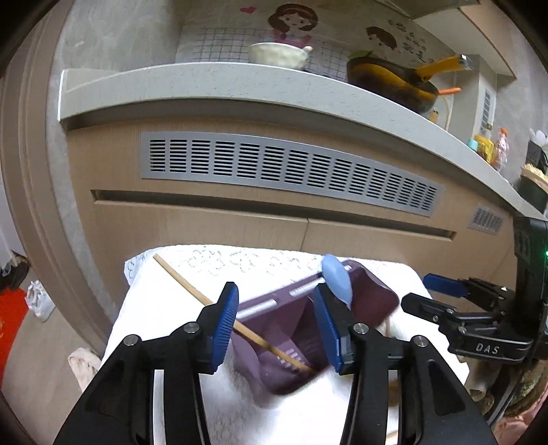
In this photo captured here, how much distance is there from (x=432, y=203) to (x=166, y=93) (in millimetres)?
531

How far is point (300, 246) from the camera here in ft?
1.321

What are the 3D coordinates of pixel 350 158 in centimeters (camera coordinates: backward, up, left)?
(-31.3, 11.8, -12.3)

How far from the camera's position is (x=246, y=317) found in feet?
0.571

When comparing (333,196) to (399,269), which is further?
(399,269)

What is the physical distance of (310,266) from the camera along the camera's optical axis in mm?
385

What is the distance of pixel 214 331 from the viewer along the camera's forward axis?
0.078 meters

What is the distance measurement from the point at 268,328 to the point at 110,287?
51.6cm

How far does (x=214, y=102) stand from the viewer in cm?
25.4

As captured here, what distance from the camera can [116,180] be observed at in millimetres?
298

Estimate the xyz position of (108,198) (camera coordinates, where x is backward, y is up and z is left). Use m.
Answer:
(-0.321, 0.067, 0.332)

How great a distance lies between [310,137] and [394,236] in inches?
10.86

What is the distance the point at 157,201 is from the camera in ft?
1.109

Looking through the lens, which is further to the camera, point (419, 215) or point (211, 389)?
point (419, 215)

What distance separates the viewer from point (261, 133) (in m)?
0.286

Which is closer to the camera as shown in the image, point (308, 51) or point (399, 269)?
point (308, 51)

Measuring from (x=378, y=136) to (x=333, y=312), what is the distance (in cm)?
31.3

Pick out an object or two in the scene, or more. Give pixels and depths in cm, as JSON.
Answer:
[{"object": "wooden chopstick", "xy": [191, 291], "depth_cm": 30.3}, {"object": "long grey vent grille", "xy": [291, 168], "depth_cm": 31.7}]
